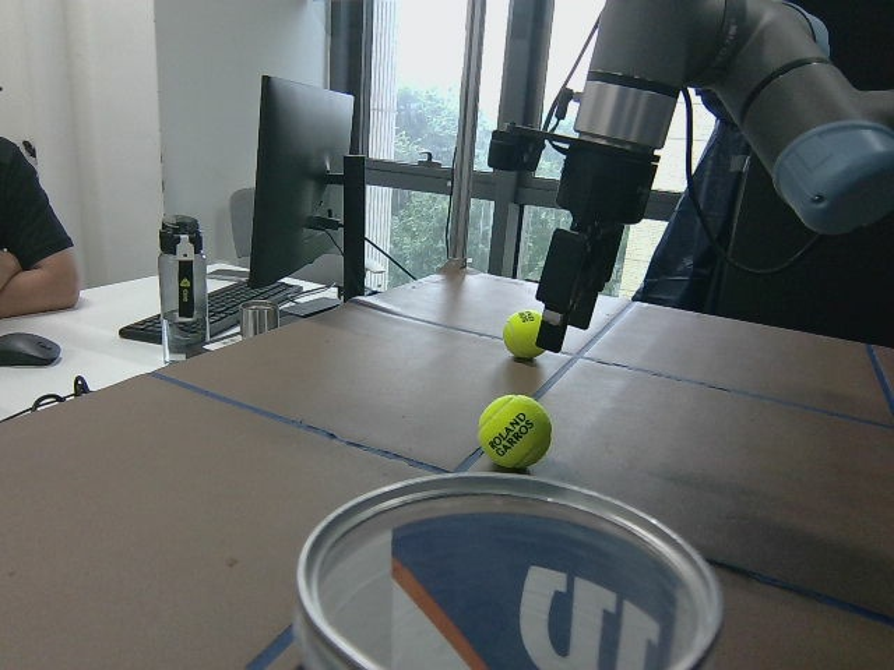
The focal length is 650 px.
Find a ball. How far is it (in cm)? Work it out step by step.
Pixel: (513, 425)
Opposite edges: (478, 432), (551, 432)
Size in pixels = 551 - 478 = 73 px
Real size ≈ 6.6 cm
Depth = focal length · real size / size in pixels = 650 · 6.6 / 73 = 58.8 cm
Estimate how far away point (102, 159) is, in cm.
220.0
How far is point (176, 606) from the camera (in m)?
0.407
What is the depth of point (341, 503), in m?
0.532
